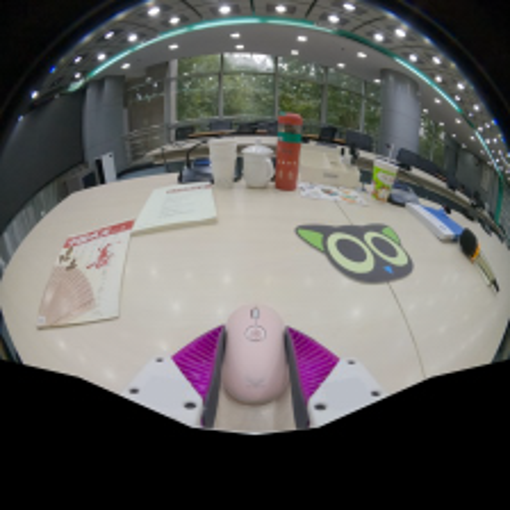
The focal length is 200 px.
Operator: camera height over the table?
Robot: approx. 19.1 centimetres
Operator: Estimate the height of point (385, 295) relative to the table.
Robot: approx. 0.0 centimetres
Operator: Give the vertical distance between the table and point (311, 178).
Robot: approx. 1.7 centimetres
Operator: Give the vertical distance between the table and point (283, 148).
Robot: approx. 12.0 centimetres
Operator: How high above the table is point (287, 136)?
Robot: approx. 15.5 centimetres
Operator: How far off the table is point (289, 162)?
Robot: approx. 8.3 centimetres
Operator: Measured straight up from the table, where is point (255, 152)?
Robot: approx. 10.7 centimetres
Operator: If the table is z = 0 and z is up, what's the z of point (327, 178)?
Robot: approx. 2.3 centimetres
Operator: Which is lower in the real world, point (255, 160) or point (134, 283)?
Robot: point (134, 283)
